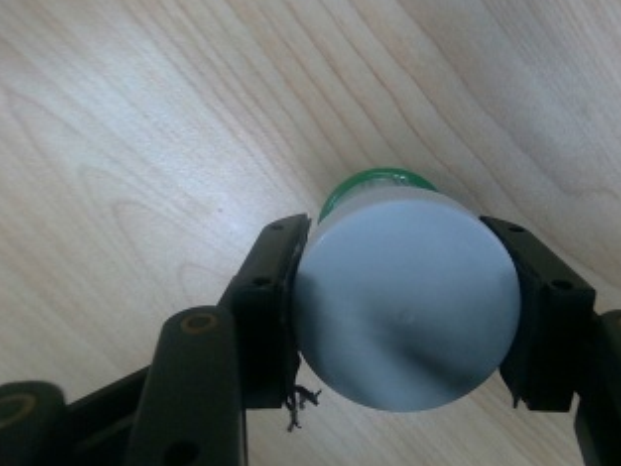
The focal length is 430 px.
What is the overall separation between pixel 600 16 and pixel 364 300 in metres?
0.124

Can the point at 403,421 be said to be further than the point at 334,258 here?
Yes

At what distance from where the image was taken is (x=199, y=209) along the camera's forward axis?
5.87 inches

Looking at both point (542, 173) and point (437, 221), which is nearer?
point (437, 221)

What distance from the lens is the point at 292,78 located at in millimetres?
137

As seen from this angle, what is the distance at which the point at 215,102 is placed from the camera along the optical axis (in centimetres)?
14.0

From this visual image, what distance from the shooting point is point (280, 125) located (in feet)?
0.462

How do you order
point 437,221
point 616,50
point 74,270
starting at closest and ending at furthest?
point 437,221 < point 616,50 < point 74,270

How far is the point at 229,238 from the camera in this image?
0.496 ft

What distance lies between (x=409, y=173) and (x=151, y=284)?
9.7 centimetres

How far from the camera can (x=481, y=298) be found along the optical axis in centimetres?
7.6

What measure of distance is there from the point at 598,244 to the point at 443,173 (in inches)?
2.46

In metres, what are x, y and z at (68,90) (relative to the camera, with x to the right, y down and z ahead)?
(-0.076, -0.045, 0.142)

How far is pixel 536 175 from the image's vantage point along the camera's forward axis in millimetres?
140

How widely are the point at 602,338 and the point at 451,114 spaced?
90 millimetres

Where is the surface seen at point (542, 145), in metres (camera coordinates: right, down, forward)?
(0.077, -0.029, 0.137)

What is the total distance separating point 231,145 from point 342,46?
4.7 centimetres

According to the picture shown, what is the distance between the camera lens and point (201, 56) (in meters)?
0.137

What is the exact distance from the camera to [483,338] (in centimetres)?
7.6

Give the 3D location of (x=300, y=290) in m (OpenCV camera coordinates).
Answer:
(-0.002, 0.011, 0.080)

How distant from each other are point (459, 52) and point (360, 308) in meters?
0.097

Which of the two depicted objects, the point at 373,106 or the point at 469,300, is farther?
the point at 373,106

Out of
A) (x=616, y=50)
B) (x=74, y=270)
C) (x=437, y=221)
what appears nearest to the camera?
(x=437, y=221)
